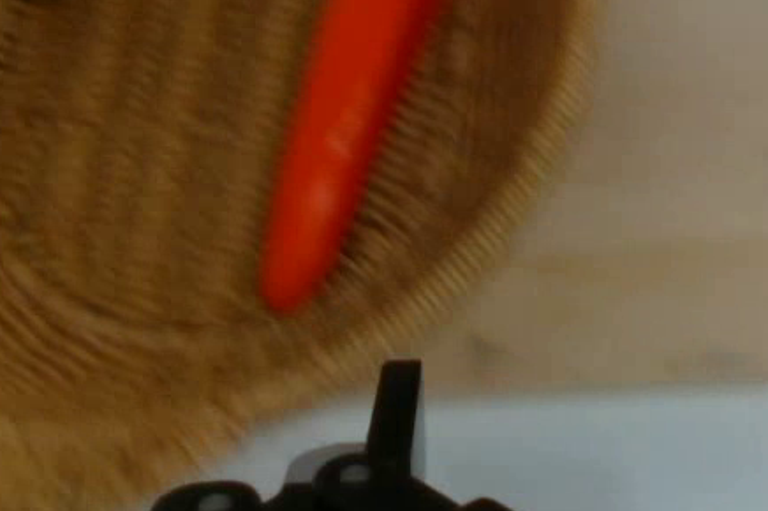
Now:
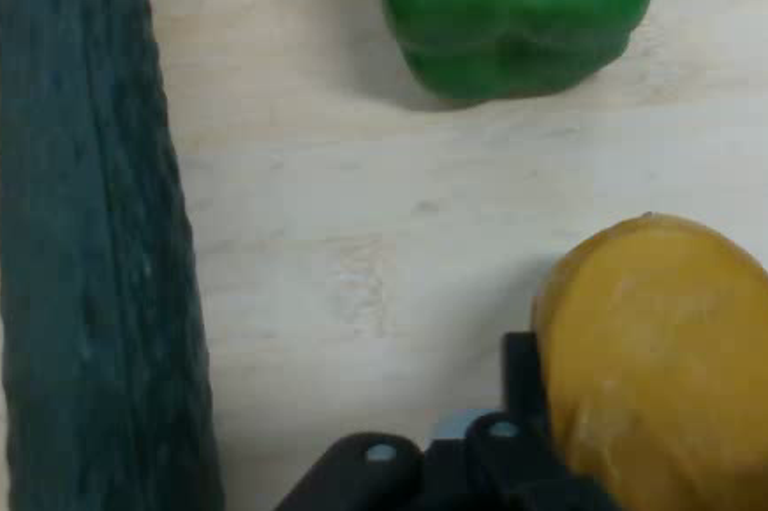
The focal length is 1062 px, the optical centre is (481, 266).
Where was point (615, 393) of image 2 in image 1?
out of view
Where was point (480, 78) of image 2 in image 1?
out of view
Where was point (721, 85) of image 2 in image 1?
out of view
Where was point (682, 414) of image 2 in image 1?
out of view
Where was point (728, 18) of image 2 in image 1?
out of view
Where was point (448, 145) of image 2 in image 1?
out of view
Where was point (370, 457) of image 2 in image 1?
on the gripper
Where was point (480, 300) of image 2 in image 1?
out of view
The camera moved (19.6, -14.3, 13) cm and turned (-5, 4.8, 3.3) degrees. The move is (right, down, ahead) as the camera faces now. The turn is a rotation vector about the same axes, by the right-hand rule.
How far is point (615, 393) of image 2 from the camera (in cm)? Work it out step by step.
In image 1: out of view, so can't triangulate
Depth by eye ≈ 16.3 cm
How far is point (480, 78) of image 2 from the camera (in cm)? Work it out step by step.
In image 1: out of view, so can't triangulate
Depth by eye ≈ 23.5 cm
